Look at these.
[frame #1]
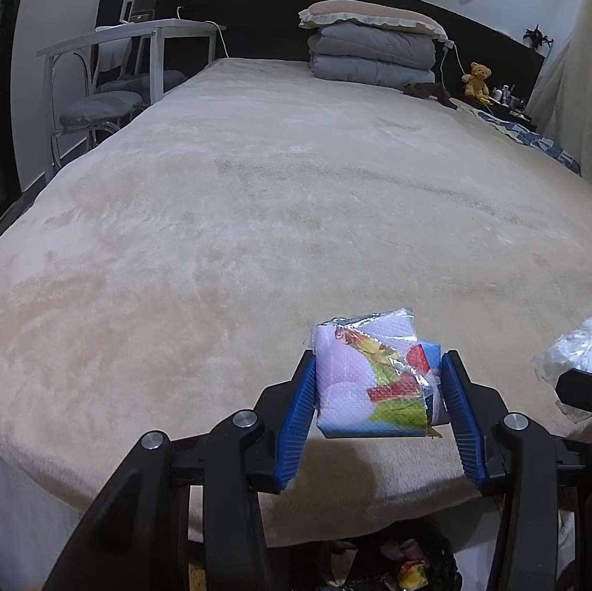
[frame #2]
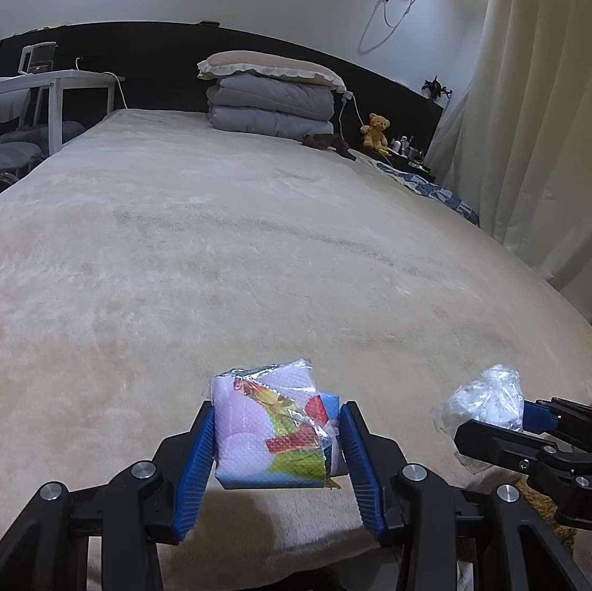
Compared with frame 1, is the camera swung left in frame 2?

no

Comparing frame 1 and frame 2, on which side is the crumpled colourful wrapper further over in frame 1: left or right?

right

